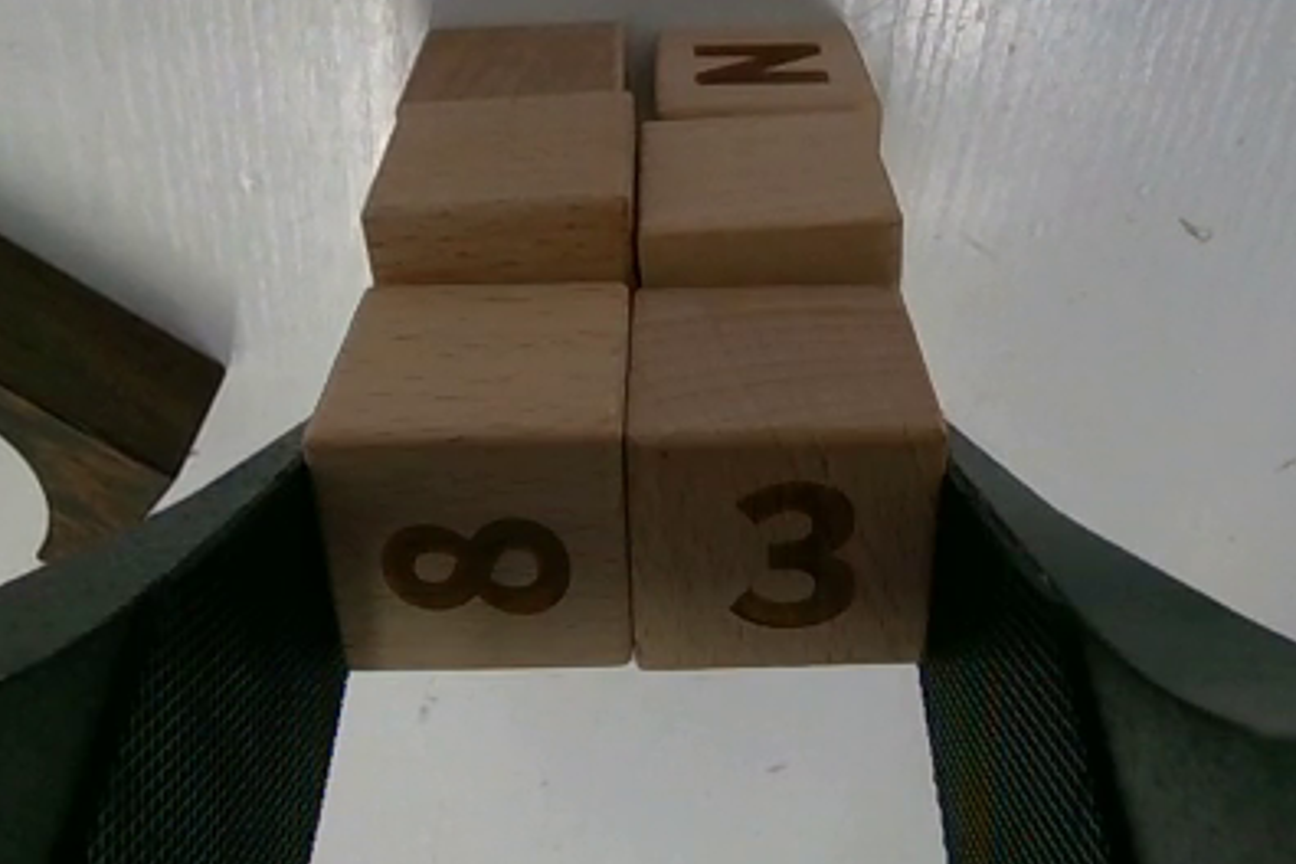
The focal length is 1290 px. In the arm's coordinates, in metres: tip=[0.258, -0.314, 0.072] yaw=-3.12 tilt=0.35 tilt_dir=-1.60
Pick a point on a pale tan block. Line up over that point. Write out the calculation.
Pale tan block: pixel (486, 60)
Spot straight below the gripper: (638, 425)
Gap right in the image ~ -0.022 m
Gap up in the image ~ 0.026 m
Image right, in the arm's axes = (cos(yaw), sin(yaw)) = (cos(-3.12), sin(-3.12)) = (-1.000, -0.022)
Image up, in the arm's axes = (-sin(yaw), cos(yaw)) = (0.022, -1.000)
Move = gap right * image right + gap up * image up = -0.022 * (-1.000, -0.022) + 0.026 * (0.022, -1.000) = (0.023, -0.026) m
Goal = tip + move = (0.258, -0.314) + (0.023, -0.026) = (0.281, -0.340) m
Distance to move = sqrt(0.023**2 + (-0.026)**2) = 0.035 m
Lined up already (within 0.02 m)? 0.035 >= 0.02, so no
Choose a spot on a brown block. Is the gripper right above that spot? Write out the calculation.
Brown block: pixel (783, 420)
Spot straight below the gripper: (638, 425)
Gap right in the image ~ 0.014 m
Gap up in the image ~ 0.018 m
Image right, in the arm's axes = (cos(yaw), sin(yaw)) = (cos(-3.12), sin(-3.12)) = (-1.000, -0.022)
Image up, in the arm's axes = (-sin(yaw), cos(yaw)) = (0.022, -1.000)
Move = gap right * image right + gap up * image up = 0.014 * (-1.000, -0.022) + 0.018 * (0.022, -1.000) = (-0.014, -0.018) m
Goal = tip + move = (0.258, -0.314) + (-0.014, -0.018) = (0.244, -0.332) m
Distance to move = sqrt((-0.014)**2 + (-0.018)**2) = 0.023 m
Lined up (within 0.02 m)? 0.023 >= 0.02, so no
